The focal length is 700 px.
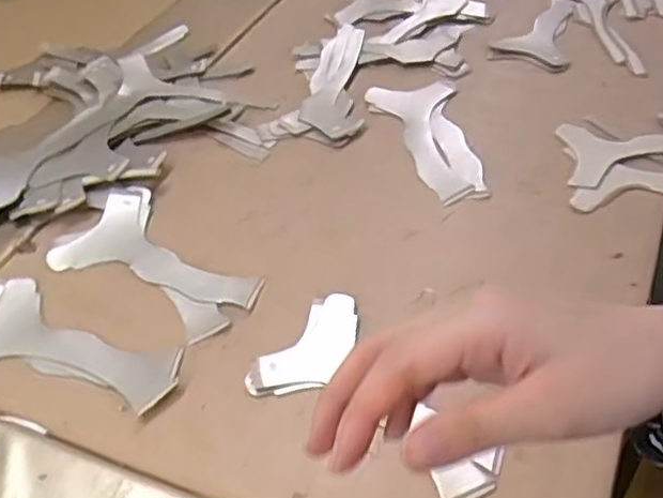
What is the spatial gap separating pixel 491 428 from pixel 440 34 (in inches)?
25.12

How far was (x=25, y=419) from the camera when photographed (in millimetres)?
528

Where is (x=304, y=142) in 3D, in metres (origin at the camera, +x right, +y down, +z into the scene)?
(-0.026, -0.105, 0.701)

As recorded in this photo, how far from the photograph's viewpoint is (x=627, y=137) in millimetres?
635

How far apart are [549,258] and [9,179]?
1.637 feet

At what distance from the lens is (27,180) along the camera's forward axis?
0.69 metres

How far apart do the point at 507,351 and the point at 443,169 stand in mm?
414

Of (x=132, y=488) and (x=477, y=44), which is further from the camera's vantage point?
(x=477, y=44)

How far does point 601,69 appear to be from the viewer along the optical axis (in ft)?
2.37

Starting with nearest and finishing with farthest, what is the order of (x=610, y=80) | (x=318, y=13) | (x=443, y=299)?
(x=443, y=299) < (x=610, y=80) < (x=318, y=13)

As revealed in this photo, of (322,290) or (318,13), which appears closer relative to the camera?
(322,290)

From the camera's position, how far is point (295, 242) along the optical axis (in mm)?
616

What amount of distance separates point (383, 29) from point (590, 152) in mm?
309

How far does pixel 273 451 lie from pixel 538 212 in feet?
0.96

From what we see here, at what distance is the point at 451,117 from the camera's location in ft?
2.29

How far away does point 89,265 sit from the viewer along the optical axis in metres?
0.62

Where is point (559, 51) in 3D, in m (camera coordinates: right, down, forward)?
(0.253, -0.219, 0.747)

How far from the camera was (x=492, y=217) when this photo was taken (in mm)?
596

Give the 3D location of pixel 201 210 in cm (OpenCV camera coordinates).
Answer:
(-11.6, -3.6, 65.8)

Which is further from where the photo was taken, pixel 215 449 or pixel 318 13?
pixel 318 13

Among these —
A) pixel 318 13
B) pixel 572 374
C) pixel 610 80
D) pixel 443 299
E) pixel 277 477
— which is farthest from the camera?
pixel 318 13

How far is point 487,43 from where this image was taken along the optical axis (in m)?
0.78

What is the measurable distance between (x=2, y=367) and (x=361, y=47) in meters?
0.47
